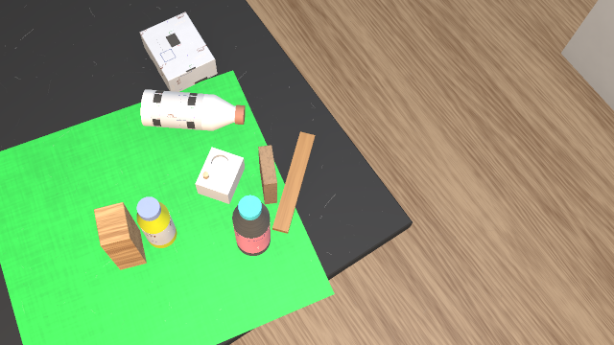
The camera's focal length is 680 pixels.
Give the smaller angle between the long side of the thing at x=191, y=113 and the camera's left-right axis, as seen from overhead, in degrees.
About 4 degrees.
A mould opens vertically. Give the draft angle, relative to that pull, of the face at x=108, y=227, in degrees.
About 90 degrees.
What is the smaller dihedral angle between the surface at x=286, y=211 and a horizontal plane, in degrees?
About 0 degrees.
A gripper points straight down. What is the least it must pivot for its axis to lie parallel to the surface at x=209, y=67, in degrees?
About 1 degree.
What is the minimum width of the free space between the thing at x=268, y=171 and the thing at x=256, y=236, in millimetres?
About 32 millimetres.
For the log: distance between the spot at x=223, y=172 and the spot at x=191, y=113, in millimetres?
About 104 millimetres.
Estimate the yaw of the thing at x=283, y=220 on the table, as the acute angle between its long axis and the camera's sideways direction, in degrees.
About 76 degrees.
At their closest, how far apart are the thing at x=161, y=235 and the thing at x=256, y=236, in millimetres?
About 88 millimetres.
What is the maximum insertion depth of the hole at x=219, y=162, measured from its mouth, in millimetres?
About 8 millimetres.
